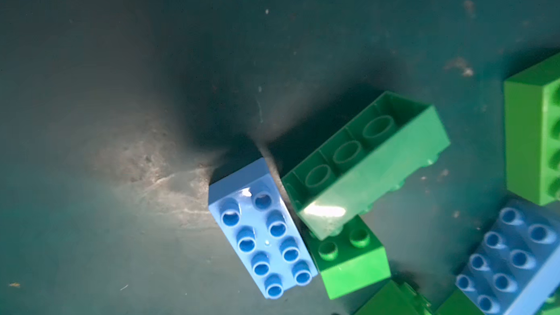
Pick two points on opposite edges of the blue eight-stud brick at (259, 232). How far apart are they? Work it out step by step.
Actual size ~ 3.0 cm
Opposite edges: (232, 247), (290, 217)
Size in the image = sqrt((290 - 232)**2 + (247 - 217)**2) = 65 px
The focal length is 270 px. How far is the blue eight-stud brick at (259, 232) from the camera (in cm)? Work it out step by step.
Distance from the camera = focal length * actual size / size in the image = 270 * 3.0 / 65 = 12.5 cm
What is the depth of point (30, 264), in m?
0.148
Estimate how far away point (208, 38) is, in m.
0.112
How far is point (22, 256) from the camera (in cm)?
14.6
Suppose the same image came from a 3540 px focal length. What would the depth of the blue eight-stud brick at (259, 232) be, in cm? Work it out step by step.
Distance from the camera = focal length * actual size / size in the image = 3540 * 3.0 / 65 = 163.4 cm
